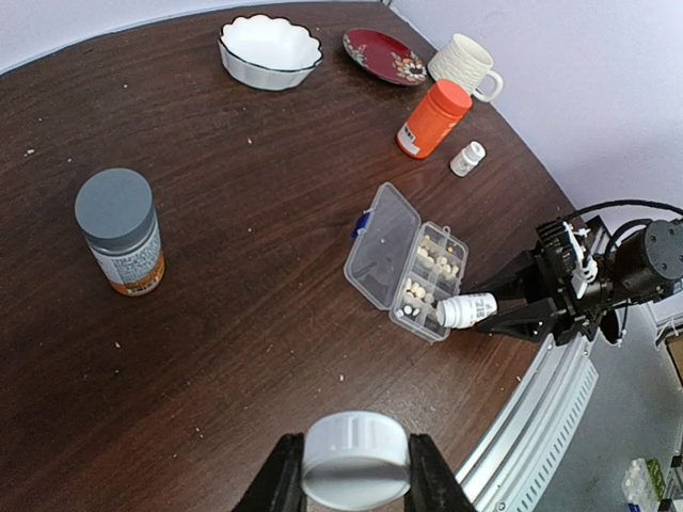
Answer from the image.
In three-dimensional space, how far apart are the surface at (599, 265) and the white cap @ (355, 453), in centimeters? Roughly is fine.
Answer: As the crow flies, the surface at (599, 265) to the white cap @ (355, 453) is 35 centimeters.
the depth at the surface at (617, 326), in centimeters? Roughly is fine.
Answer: In this image, the depth of the surface at (617, 326) is roughly 52 centimeters.
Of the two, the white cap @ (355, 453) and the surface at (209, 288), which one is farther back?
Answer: Of the white cap @ (355, 453) and the surface at (209, 288), the one sitting further away is the surface at (209, 288).
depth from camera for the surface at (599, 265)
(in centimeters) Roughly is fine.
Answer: The depth of the surface at (599, 265) is 31 centimeters.
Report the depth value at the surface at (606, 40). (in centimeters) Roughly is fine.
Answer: The distance between the lens and the surface at (606, 40) is 46 centimeters.
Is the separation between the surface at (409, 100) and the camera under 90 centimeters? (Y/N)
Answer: Y
